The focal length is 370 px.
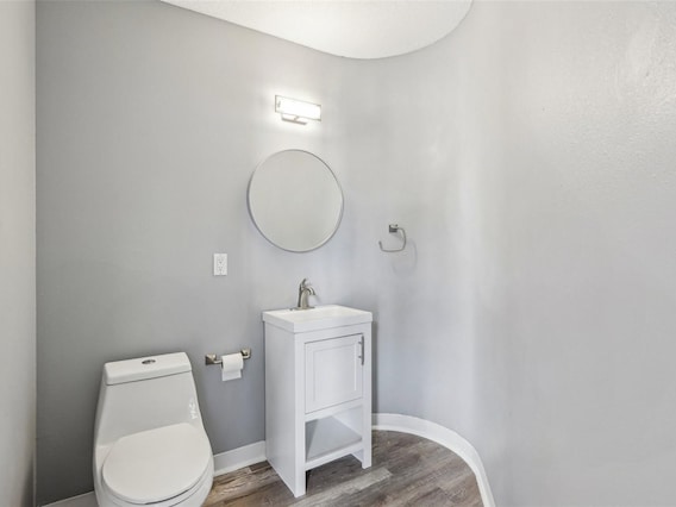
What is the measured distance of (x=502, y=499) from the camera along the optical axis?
4.80 ft

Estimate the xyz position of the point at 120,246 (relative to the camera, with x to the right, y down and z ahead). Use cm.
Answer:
(-102, -3, 173)

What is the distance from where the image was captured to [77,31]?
1.64 m

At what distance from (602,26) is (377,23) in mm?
1394

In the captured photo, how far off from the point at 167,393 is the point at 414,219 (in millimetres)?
1649

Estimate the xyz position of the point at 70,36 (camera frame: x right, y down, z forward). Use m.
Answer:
(-1.18, -0.96, 1.62)

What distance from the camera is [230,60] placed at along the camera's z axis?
1.99 metres

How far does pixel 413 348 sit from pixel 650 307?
1.67 m

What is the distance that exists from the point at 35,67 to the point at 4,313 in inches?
44.0

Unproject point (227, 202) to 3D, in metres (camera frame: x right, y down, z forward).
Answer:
(-0.59, -0.27, 1.99)

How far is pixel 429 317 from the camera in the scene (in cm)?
227

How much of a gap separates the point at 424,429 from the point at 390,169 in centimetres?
167

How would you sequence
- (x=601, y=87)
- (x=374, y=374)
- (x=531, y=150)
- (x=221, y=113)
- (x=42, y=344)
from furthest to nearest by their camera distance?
(x=374, y=374) > (x=221, y=113) > (x=42, y=344) > (x=531, y=150) > (x=601, y=87)

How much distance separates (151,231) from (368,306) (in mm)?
1354

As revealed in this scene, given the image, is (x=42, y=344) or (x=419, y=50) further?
(x=419, y=50)

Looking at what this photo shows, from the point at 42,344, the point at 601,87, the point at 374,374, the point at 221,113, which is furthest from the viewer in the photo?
the point at 374,374

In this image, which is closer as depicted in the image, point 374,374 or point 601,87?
point 601,87

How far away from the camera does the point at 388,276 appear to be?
2409mm

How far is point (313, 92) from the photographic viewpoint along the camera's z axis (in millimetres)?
2250

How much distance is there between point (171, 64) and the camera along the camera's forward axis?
6.05 feet

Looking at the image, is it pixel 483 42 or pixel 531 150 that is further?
pixel 483 42

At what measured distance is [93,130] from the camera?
167 cm

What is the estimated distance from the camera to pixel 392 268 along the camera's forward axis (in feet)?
7.88
